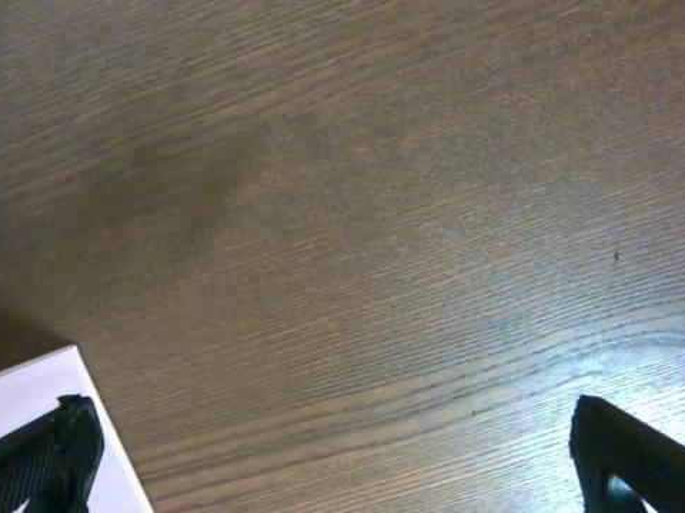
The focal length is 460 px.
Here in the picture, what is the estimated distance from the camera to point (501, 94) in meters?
0.222

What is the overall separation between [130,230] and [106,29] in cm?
10.0

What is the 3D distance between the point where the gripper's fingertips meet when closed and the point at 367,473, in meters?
0.155

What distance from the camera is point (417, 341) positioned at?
227 millimetres

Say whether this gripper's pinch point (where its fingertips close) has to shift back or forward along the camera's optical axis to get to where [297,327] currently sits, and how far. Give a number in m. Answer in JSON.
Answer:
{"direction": "forward", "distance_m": 0.133}

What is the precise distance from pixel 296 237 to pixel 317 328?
1.81 inches

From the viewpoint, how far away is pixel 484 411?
228 mm

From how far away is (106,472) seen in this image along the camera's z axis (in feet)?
0.755

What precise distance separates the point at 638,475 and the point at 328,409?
0.548ft

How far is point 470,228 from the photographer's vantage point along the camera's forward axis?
0.738ft

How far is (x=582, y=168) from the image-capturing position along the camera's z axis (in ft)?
0.732

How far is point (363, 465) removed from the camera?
230mm

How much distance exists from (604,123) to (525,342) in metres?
0.111

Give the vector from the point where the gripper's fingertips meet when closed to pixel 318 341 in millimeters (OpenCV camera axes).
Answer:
(-8, 7, 133)

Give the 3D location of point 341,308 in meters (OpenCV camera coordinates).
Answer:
(-0.001, 0.025, 0.227)

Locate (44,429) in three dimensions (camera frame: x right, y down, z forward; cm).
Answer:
(-5.0, 2.9, 7.5)

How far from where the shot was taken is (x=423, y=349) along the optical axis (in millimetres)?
227

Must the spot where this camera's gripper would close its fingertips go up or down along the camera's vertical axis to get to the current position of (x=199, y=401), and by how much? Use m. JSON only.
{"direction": "down", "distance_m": 0.038}

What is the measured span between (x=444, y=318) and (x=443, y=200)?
2.25 inches

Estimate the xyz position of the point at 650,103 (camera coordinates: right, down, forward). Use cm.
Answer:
(14.5, -7.2, 22.2)

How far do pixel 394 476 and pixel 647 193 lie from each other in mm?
183

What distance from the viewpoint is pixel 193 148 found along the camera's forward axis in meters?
0.224
